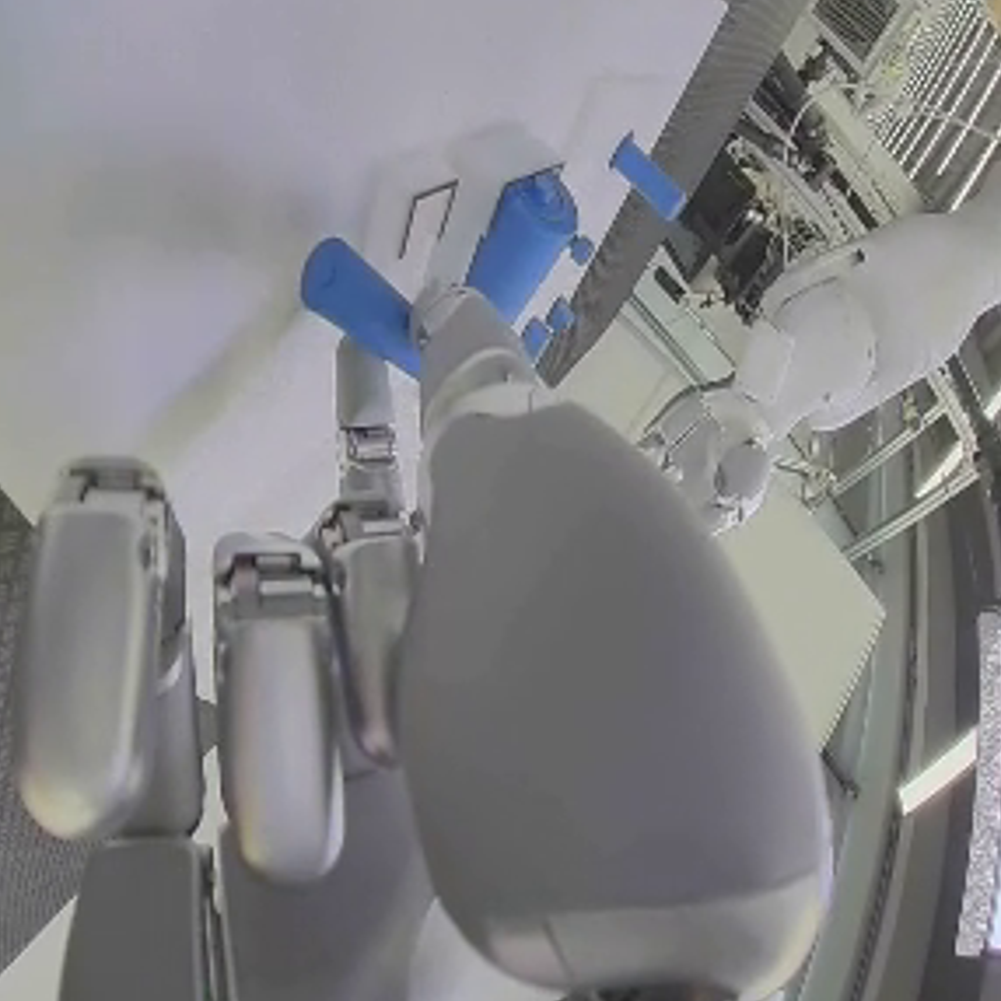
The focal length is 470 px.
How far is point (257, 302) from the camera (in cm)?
11.5
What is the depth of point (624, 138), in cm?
22.5
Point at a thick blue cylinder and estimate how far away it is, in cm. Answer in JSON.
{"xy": [530, 222], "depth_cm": 14.2}
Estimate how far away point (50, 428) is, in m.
0.08
